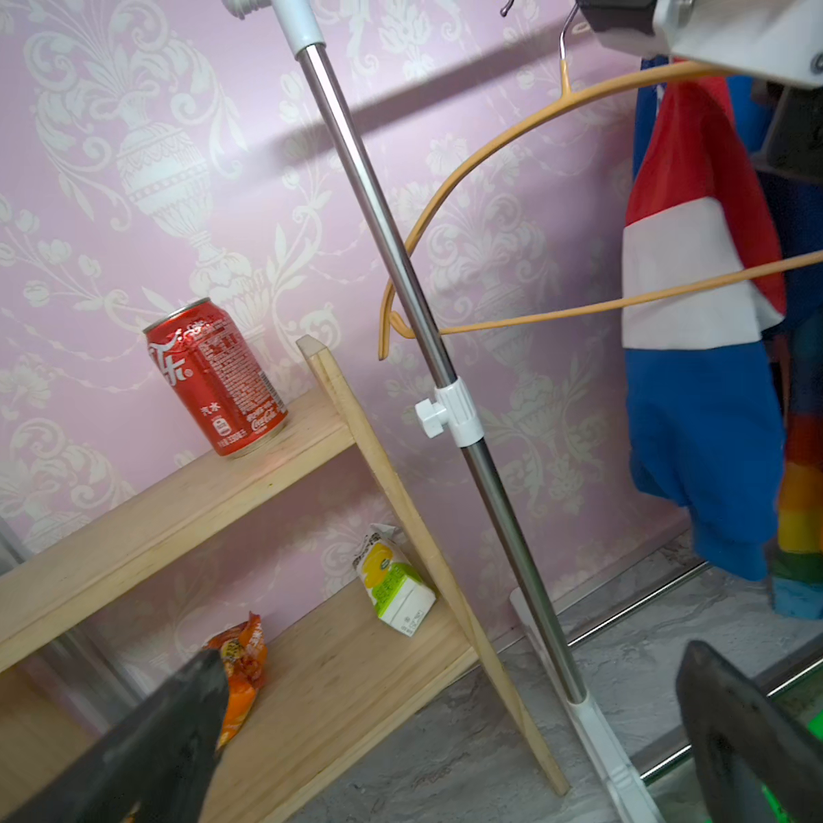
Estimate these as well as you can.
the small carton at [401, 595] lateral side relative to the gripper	Left.
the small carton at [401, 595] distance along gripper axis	0.243 m.
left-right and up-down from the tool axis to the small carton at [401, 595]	0.048 m to the left / 0.251 m down.
